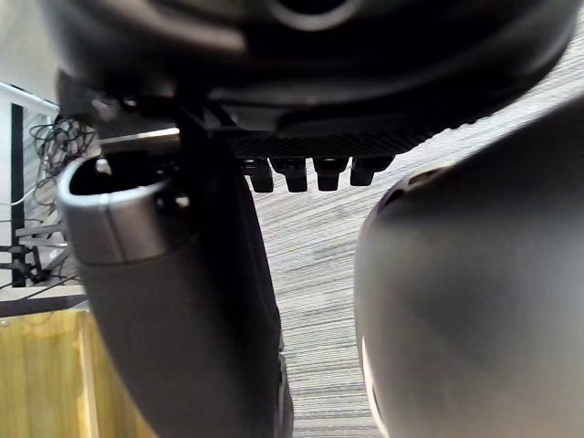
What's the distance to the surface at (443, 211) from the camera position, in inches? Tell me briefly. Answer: The distance between the lens and the surface at (443, 211) is 2.5 in.
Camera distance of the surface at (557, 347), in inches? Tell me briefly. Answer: The surface at (557, 347) appears at a camera distance of 1.6 in.
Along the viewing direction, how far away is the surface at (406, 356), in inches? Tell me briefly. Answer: Along the camera's viewing axis, the surface at (406, 356) is 2.4 in out.
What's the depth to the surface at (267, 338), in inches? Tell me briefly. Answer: Seen from the camera, the surface at (267, 338) lies at a depth of 2.4 in.
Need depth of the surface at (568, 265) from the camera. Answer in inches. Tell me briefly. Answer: The surface at (568, 265) is at a depth of 1.6 in.
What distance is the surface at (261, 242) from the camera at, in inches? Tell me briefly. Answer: In camera coordinates, the surface at (261, 242) has a depth of 3.0 in.
